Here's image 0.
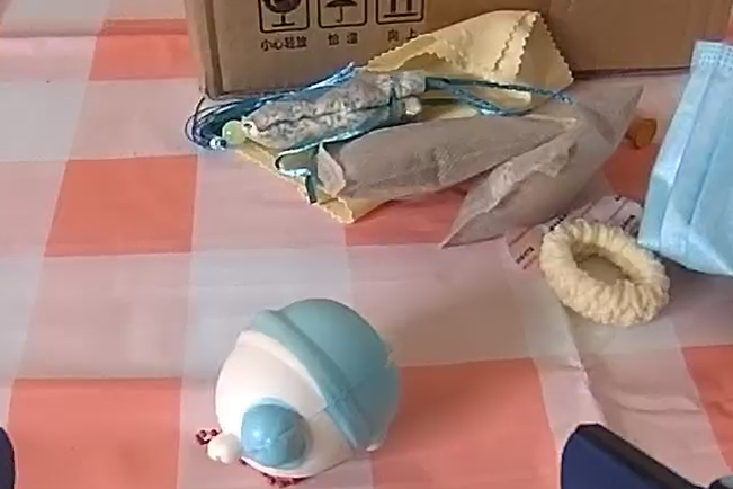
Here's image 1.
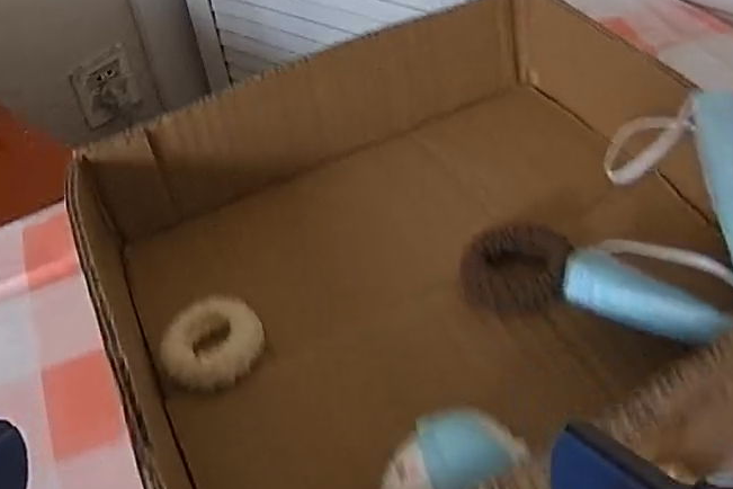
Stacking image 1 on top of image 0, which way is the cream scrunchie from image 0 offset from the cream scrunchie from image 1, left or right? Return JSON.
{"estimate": "right"}
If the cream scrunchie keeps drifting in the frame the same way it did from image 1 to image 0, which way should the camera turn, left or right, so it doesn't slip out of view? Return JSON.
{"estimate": "right"}
